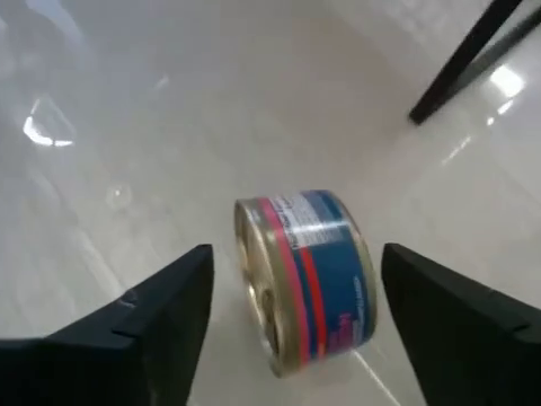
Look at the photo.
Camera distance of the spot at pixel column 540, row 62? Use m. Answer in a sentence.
In this image, the depth of the spot at pixel column 540, row 62 is roughly 0.287 m.
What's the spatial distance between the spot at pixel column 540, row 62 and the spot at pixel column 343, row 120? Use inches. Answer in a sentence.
The spot at pixel column 343, row 120 lies at a distance from the spot at pixel column 540, row 62 of about 6.8 in.
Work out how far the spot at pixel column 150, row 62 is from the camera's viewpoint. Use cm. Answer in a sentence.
The camera sees the spot at pixel column 150, row 62 at a depth of 27.1 cm.
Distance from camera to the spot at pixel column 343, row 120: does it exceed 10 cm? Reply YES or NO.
YES
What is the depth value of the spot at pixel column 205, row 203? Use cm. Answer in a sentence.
The estimated depth of the spot at pixel column 205, row 203 from the camera is 24.0 cm.
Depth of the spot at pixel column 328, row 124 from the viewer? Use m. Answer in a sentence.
Measured from the camera, the spot at pixel column 328, row 124 is 0.261 m away.
